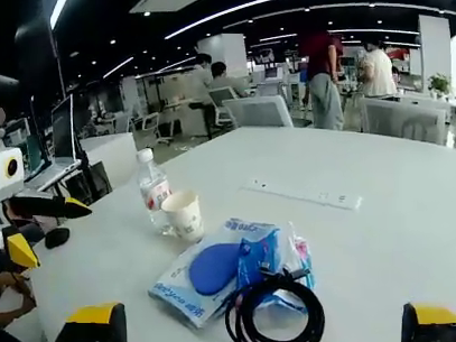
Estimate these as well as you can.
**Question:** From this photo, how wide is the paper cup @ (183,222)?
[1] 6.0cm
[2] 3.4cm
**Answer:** 1

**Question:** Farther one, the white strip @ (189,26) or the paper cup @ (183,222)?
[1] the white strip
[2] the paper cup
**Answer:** 1

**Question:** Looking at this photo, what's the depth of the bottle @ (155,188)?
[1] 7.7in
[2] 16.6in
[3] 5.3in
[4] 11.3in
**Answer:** 2

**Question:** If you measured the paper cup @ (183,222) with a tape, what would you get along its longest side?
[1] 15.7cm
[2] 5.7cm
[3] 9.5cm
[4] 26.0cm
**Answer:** 3

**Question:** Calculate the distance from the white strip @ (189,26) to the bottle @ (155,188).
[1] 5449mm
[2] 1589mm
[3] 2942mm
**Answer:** 1

